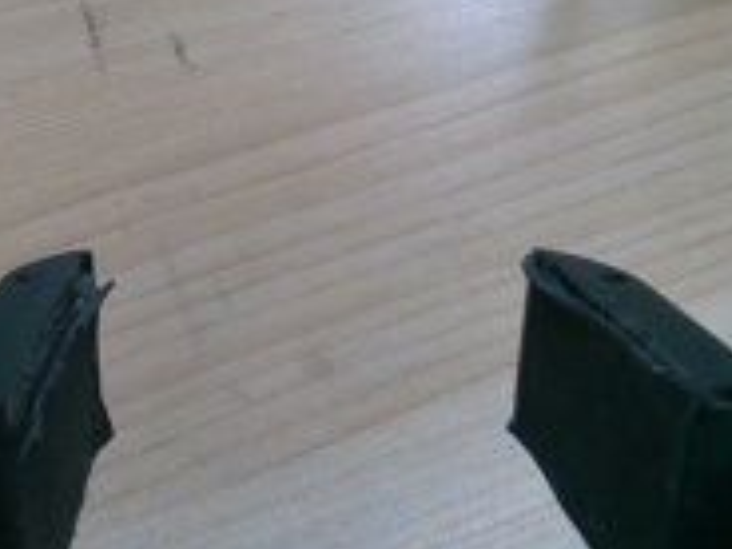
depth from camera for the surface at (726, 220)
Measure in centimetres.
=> approximately 19.7 cm
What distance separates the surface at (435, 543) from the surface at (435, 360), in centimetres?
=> approximately 3.6 cm
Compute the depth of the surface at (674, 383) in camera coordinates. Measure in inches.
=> approximately 3.2 in
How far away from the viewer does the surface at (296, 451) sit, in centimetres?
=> approximately 15.8 cm
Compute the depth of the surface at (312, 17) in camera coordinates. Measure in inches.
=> approximately 9.1 in
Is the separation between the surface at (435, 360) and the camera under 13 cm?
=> no
